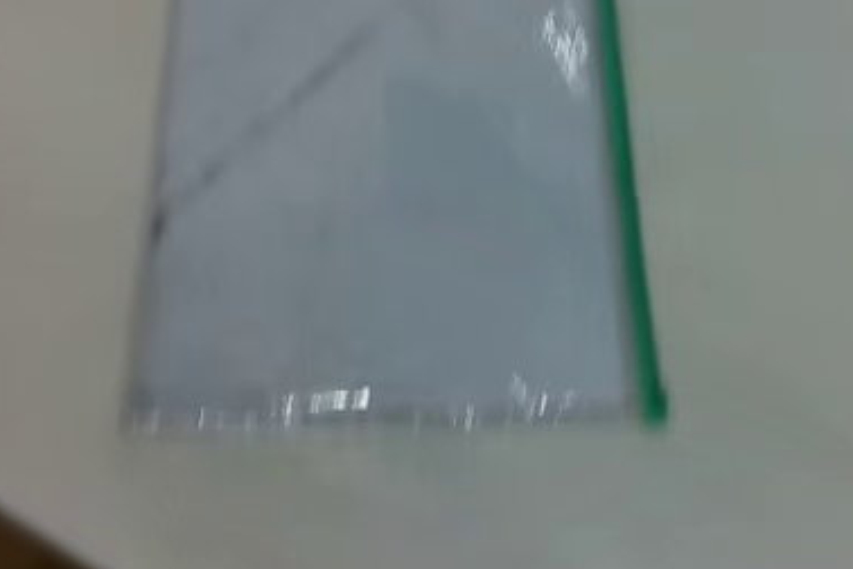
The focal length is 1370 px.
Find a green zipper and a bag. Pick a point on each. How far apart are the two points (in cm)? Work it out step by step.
Green zipper: pixel (621, 170), depth ≈ 69.1 cm
Bag: pixel (393, 170), depth ≈ 67.5 cm
Gap in the image plane ≈ 11.3 cm
Depth gap = 69.1 − 67.5 = 1.6 cm
Straight-line distance = √(gap in the image plane² + depth gap²) = √(11.3² + 1.6²) = 11.4 cm
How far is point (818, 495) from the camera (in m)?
0.603
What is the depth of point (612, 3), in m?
0.751
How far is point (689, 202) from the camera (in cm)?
68.5
